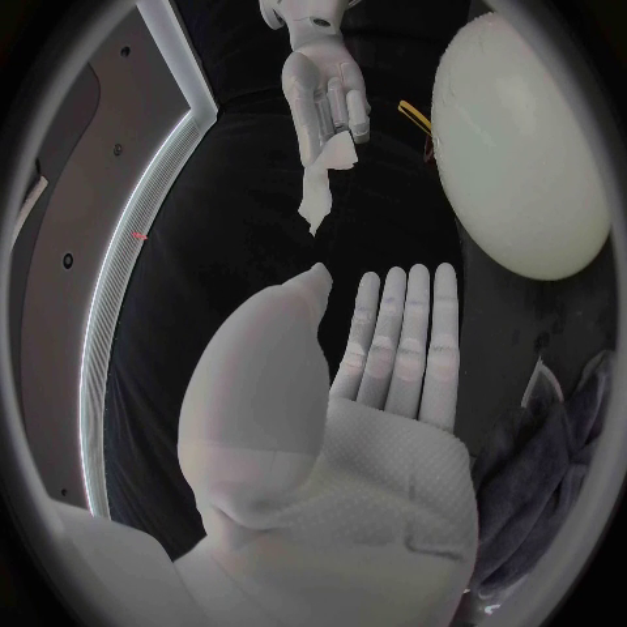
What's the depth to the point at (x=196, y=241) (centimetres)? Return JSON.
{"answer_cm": 70.5}
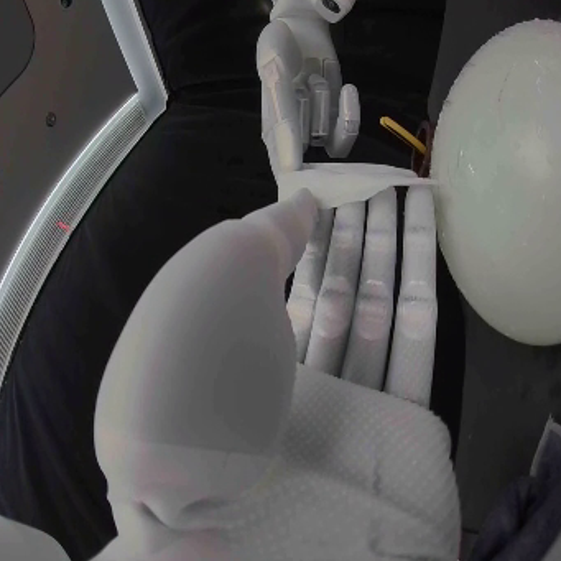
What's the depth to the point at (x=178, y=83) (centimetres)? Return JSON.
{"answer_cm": 103.8}
